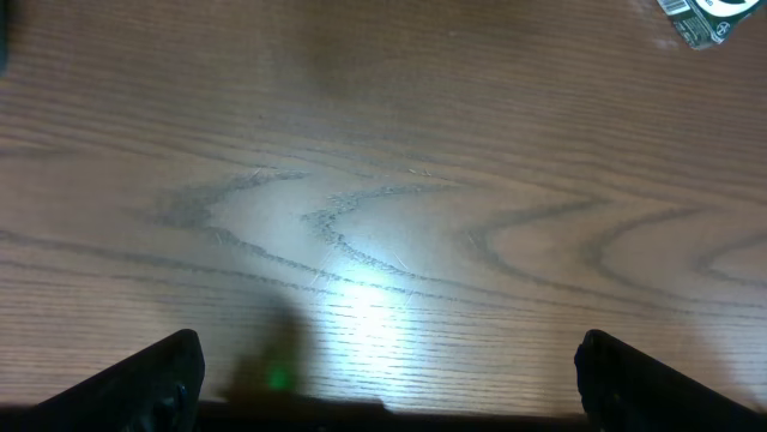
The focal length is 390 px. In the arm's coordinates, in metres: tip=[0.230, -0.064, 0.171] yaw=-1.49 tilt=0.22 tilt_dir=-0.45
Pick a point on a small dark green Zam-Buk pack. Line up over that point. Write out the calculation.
Small dark green Zam-Buk pack: at (704, 18)
Spot straight below the gripper: (354, 196)
Offset right in the picture: about 0.225 m
Offset up in the picture: about 0.118 m
Picture right, in the arm's axes = (cos(yaw), sin(yaw)) = (cos(-1.49), sin(-1.49)) = (0.081, -0.997)
Picture up, in the arm's axes = (-sin(yaw), cos(yaw)) = (0.997, 0.081)
Move = offset right * picture right + offset up * picture up = 0.225 * (0.081, -0.997) + 0.118 * (0.997, 0.081) = (0.136, -0.215) m
Target = tip + move = (0.230, -0.064) + (0.136, -0.215) = (0.366, -0.279) m
Length of the move = sqrt(0.136^2 + (-0.215)^2) = 0.254 m
Lined up before the move (within 0.02 m)? 0.254 >= 0.02, so no
